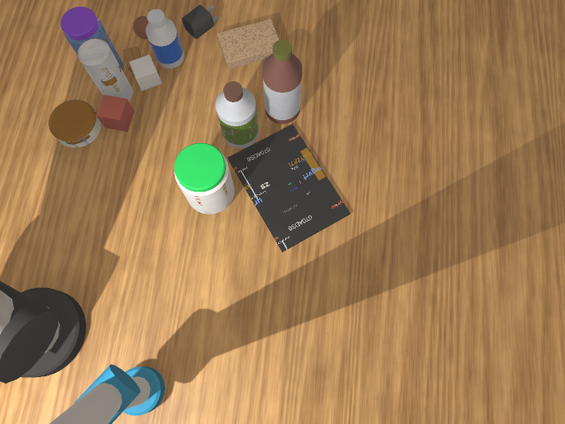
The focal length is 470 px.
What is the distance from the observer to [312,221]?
0.81 meters

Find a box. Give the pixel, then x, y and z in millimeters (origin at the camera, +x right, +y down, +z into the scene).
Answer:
(247,43), at (-67, -325, 907)

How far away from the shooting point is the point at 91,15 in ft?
2.57

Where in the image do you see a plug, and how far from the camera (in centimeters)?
(199, 21), 90.4 centimeters

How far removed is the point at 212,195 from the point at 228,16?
0.43 m

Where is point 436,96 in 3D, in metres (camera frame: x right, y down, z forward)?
(0.294, -0.220, 0.896)

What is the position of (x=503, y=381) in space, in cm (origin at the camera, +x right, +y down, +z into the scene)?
(34.9, 26.7, 74.1)

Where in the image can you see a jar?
(204, 177)

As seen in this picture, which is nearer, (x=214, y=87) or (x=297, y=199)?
(x=297, y=199)

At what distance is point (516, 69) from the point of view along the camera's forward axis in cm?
91.5

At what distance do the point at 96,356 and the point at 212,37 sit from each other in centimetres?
62.9

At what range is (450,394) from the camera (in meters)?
0.73

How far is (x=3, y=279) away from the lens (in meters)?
0.79

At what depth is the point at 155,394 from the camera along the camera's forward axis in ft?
2.30

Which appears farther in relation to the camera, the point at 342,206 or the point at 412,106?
the point at 412,106

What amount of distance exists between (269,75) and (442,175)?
358 millimetres

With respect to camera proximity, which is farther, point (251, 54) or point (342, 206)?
point (251, 54)

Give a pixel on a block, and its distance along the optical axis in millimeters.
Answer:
(115, 113), 836 millimeters

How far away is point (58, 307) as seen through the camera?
2.432 feet

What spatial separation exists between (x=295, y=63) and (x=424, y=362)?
20.47 inches

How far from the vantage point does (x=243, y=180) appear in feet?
2.74
